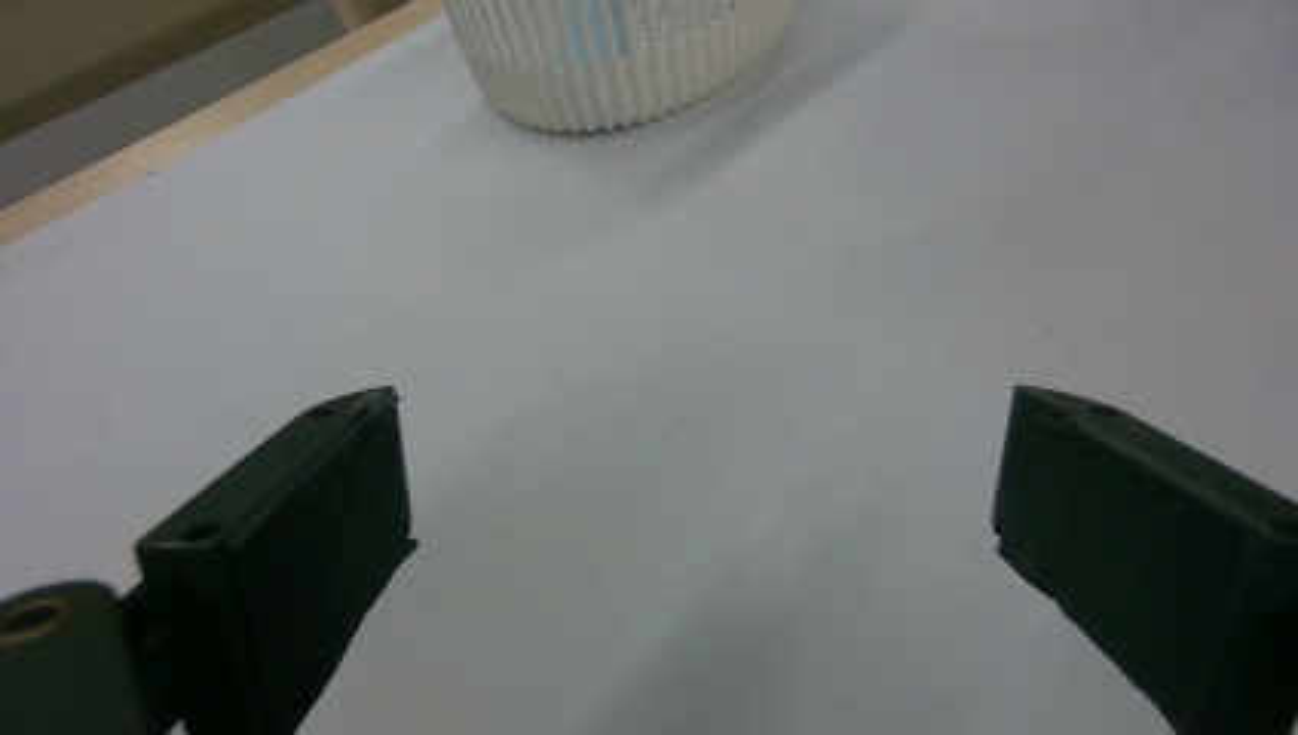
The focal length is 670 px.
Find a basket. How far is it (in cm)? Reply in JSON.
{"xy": [629, 59], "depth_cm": 24.6}
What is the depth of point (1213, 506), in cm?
6.4
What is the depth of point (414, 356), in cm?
21.6
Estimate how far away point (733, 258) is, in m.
0.223
